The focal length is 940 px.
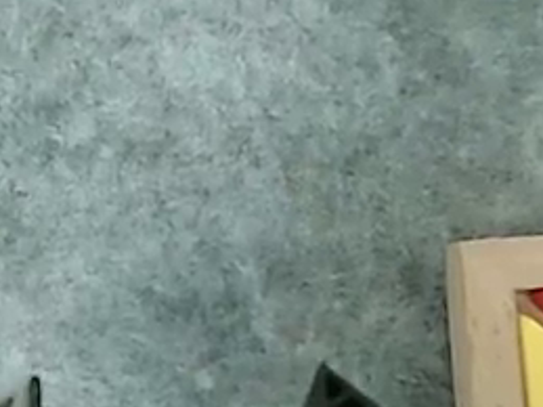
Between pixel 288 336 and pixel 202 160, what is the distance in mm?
38

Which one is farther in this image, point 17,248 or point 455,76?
point 455,76

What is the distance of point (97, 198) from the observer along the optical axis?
182mm

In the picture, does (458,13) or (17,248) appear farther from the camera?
(458,13)

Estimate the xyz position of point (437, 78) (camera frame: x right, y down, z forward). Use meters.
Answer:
(0.032, -0.025, 0.198)

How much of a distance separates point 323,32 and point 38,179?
64 millimetres

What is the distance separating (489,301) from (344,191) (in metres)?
0.03

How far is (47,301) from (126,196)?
0.03 m

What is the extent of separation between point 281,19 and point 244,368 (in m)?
0.07

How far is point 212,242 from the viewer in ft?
0.61

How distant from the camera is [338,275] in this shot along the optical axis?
7.40 inches

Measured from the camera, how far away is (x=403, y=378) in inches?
7.36

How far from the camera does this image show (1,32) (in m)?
0.18

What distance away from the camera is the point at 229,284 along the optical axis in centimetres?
18.4

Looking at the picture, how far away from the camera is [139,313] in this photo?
18.0cm

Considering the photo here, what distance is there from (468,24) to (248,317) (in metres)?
0.07

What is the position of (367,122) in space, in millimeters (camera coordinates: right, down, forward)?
(19, -16, 194)

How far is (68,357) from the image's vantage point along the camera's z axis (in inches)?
6.96

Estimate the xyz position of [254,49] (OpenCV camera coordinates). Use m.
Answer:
(-0.004, -0.030, 0.192)

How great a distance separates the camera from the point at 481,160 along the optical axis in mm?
197
